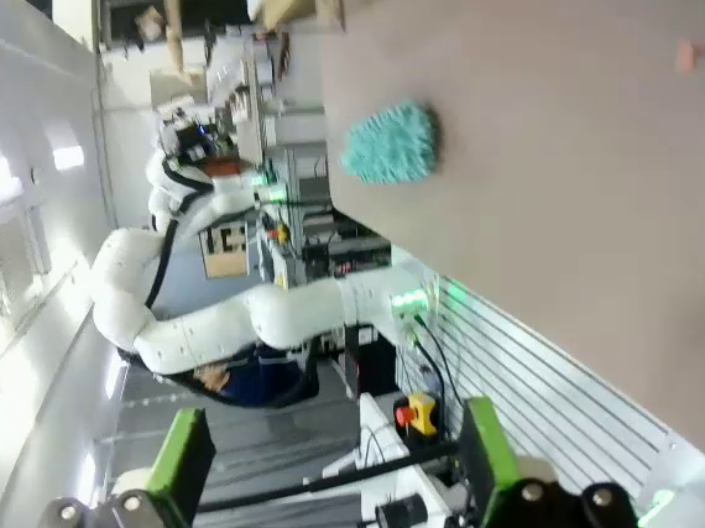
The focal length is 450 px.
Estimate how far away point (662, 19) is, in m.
0.213
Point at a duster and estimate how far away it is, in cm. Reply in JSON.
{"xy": [390, 142], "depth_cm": 64.0}
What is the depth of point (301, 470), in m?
3.753
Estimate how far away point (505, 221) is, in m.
0.475
